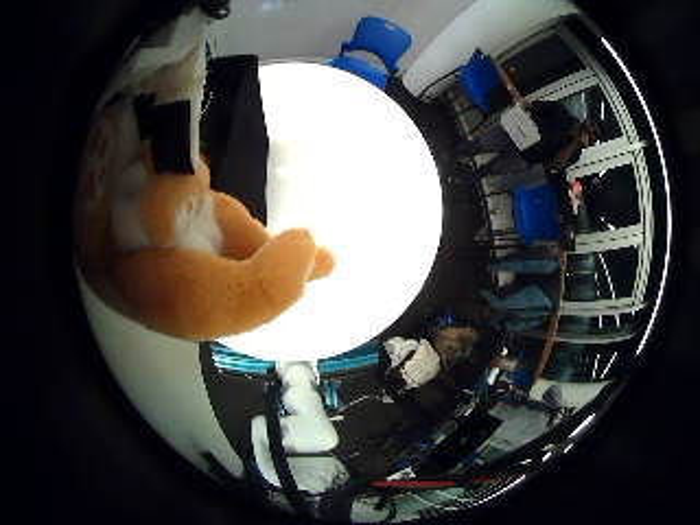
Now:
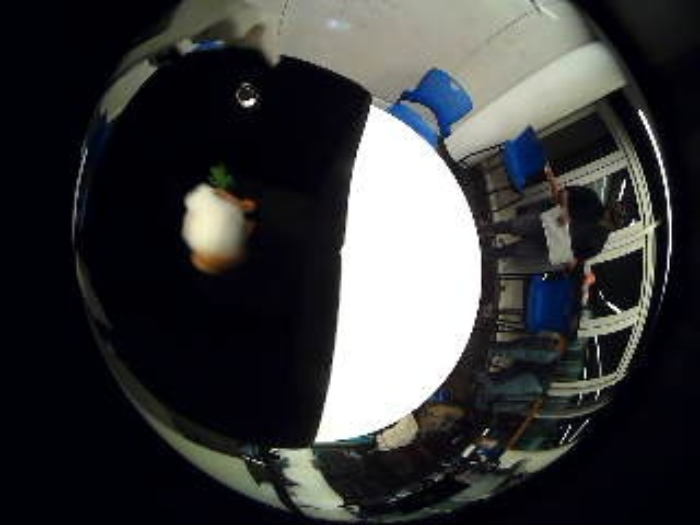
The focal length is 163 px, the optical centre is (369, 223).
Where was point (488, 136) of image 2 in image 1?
[442, 67]
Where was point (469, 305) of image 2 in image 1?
[430, 203]
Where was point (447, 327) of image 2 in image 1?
[409, 222]
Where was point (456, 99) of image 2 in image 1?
[395, 39]
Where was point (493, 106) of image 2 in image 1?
[439, 39]
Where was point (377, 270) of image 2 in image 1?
[324, 178]
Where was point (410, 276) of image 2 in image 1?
[357, 180]
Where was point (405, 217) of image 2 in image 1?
[343, 136]
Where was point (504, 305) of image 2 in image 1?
[497, 226]
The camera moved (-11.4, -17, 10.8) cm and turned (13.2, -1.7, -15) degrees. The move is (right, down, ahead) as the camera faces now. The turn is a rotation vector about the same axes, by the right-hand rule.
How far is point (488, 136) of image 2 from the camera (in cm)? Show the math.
Same point in image 1: (442, 67)
Lens distortion: too large to triangulate
Estimated depth ≈ 146.2 cm
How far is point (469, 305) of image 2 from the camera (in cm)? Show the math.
Same point in image 1: (430, 203)
Lens distortion: too large to triangulate
Estimated depth ≈ 50.1 cm
